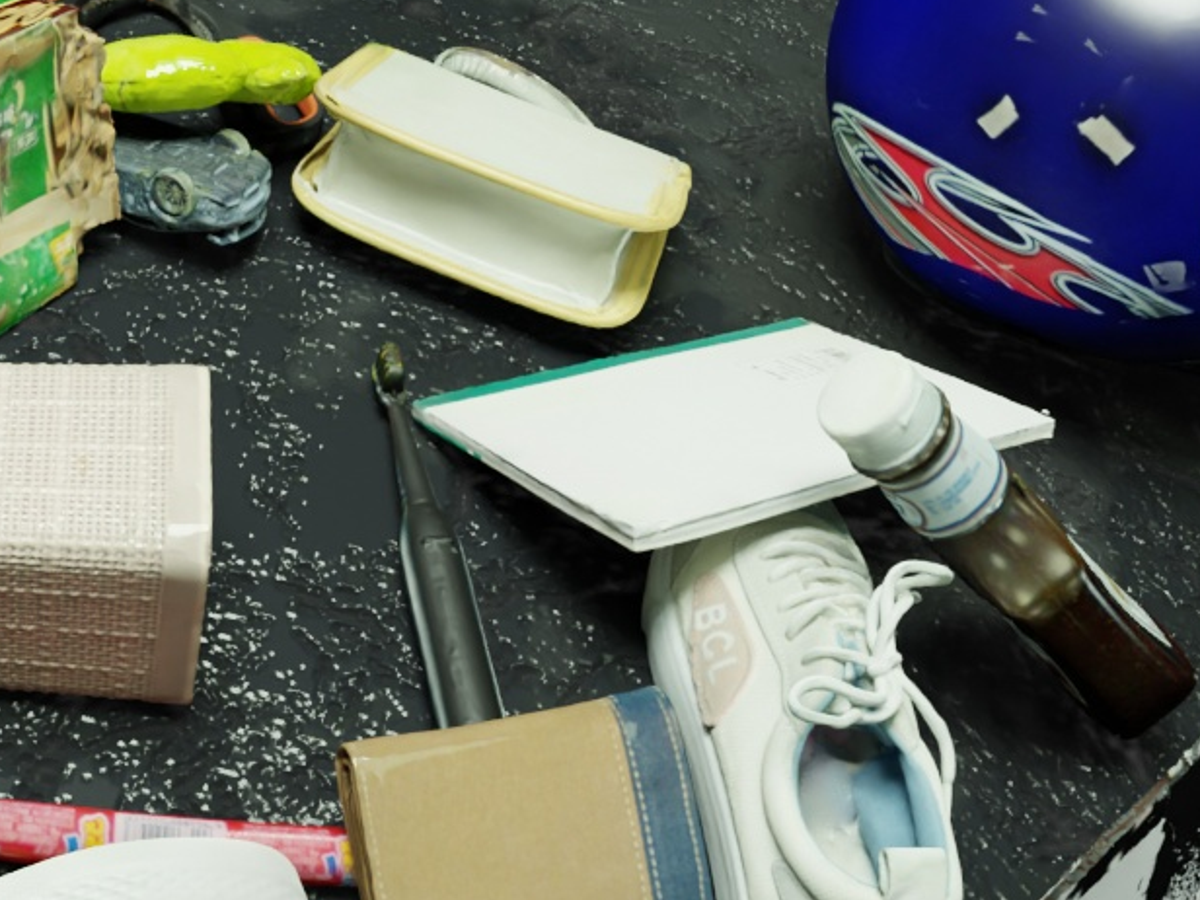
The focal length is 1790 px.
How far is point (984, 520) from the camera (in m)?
0.62
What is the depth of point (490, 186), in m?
0.78
